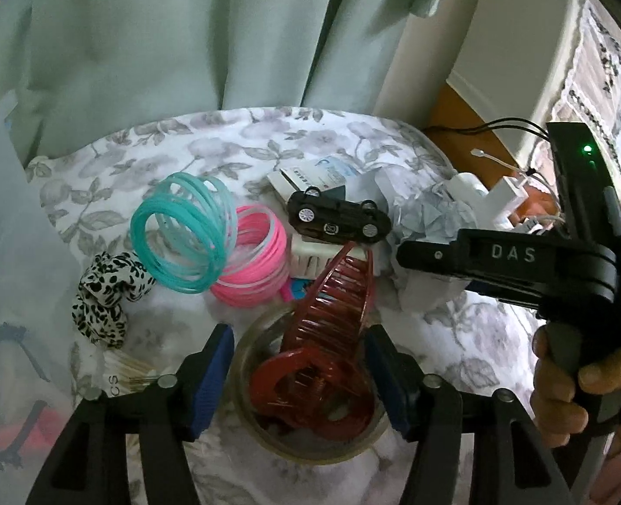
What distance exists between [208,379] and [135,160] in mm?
282

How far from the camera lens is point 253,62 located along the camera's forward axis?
0.250 m

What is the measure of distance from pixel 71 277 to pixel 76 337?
5.7cm

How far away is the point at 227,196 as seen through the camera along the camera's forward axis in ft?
0.465

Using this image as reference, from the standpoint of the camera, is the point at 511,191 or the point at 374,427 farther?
the point at 511,191

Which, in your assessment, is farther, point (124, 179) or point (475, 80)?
point (475, 80)

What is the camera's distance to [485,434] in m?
0.054

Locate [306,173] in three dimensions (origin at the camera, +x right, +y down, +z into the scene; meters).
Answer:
(-0.003, -0.070, 0.230)

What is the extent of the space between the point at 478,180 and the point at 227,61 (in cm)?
34.4

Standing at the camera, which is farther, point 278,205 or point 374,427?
point 278,205

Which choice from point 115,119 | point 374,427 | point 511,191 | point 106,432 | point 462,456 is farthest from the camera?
point 115,119

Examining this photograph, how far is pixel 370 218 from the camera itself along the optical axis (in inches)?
6.88

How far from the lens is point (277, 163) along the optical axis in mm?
273

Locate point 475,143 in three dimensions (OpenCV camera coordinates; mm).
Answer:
(225, -149, 290)

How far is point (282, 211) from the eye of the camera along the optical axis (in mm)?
235

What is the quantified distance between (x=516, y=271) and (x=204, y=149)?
30.5 cm

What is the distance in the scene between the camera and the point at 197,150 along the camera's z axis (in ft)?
0.880

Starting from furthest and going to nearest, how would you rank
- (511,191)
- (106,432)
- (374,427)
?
(511,191)
(374,427)
(106,432)

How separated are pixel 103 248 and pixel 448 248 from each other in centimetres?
26.1

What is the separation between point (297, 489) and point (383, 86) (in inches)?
19.03

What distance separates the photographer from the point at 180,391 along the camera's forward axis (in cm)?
7.0

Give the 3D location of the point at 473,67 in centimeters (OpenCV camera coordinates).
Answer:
(23.0, -25.8, 25.0)

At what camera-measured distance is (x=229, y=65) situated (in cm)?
24.5
